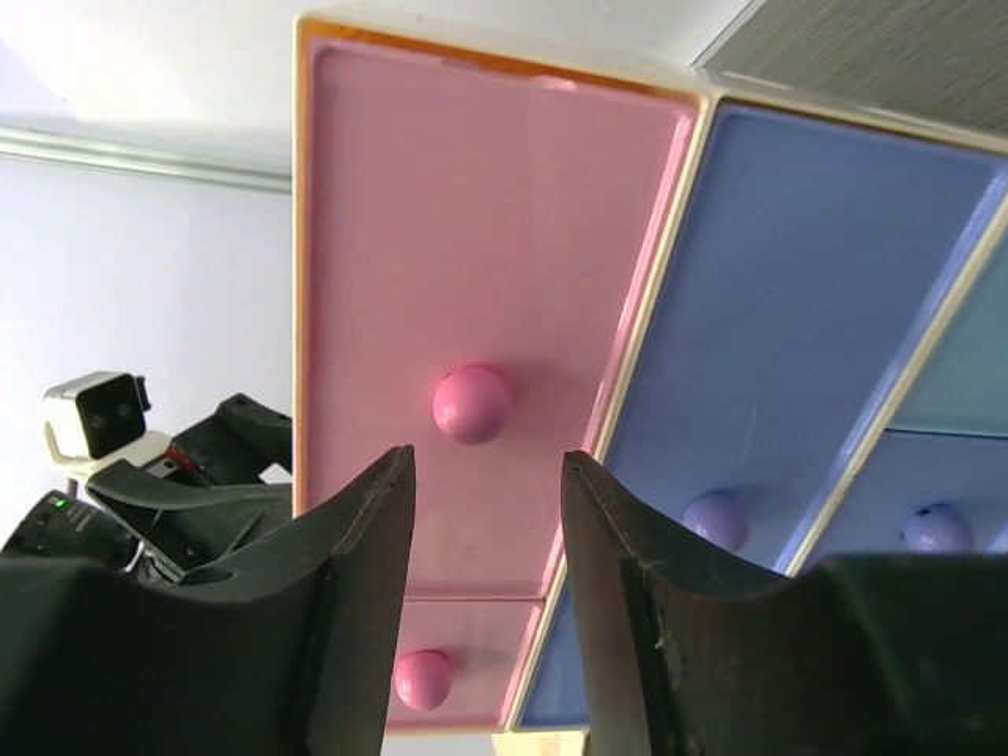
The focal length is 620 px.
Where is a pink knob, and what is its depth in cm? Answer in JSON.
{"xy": [421, 676], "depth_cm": 20.2}
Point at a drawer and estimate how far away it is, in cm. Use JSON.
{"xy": [827, 235], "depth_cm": 14.3}
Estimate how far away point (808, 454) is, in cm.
18.0
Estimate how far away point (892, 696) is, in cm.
3.0
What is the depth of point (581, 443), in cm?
16.8
